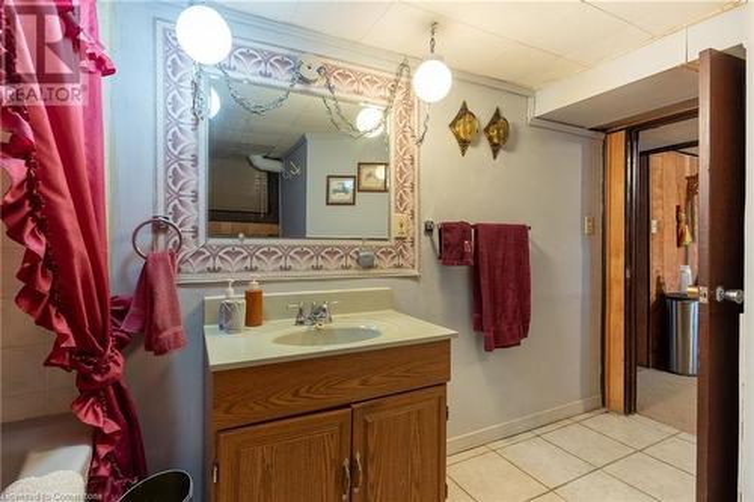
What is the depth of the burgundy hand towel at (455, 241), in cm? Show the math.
Edges: (455, 221), (455, 266)
True span ≈ 22.0 cm
Span in pixels = 266 − 221 = 45 px
Focal length ≈ 390 px
Depth = focal length × true span ÷ span in pixels = 390 × 22.0 ÷ 45 = 190.7 cm
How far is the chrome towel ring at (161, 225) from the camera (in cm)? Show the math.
Edges: (130, 237), (183, 238)
True span ≈ 19.7 cm
Span in pixels = √((183 − 130)² + (238 − 237)²) = 53 px
Depth = focal length × true span ÷ span in pixels = 390 × 19.7 ÷ 53 = 145.0 cm
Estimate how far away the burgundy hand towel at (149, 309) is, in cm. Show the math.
Edges: (151, 251), (163, 355)
True span ≈ 34.8 cm
Span in pixels = √((163 − 151)² + (355 − 251)²) = 105 px
Depth = focal length × true span ÷ span in pixels = 390 × 34.8 ÷ 105 = 129.3 cm
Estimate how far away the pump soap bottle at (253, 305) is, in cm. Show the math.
Edges: (253, 279), (254, 327)
True span ≈ 18.6 cm
Span in pixels = √((254 − 253)² + (327 − 279)²) = 48 px
Depth = focal length × true span ÷ span in pixels = 390 × 18.6 ÷ 48 = 151.1 cm
